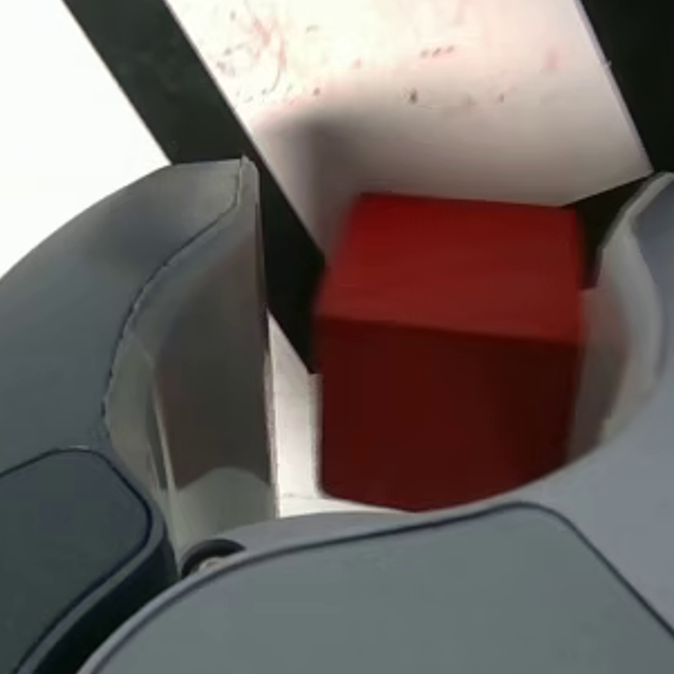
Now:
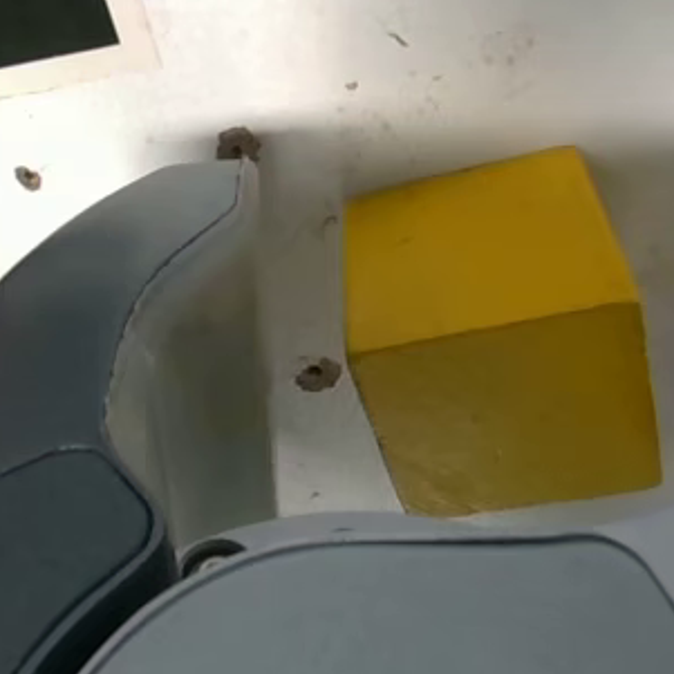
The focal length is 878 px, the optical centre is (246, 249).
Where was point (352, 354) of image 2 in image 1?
moved
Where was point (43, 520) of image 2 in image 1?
on the gripper
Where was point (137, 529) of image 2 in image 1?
on the gripper
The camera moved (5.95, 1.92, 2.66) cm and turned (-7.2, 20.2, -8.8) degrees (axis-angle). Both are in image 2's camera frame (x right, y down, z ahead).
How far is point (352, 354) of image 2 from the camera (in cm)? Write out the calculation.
Match in image 1: it moved, so can't triangulate
Depth ≈ 12.5 cm
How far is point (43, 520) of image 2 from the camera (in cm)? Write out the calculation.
Match in image 1: it moves with the camera, so can't triangulate
Depth ≈ 7.0 cm
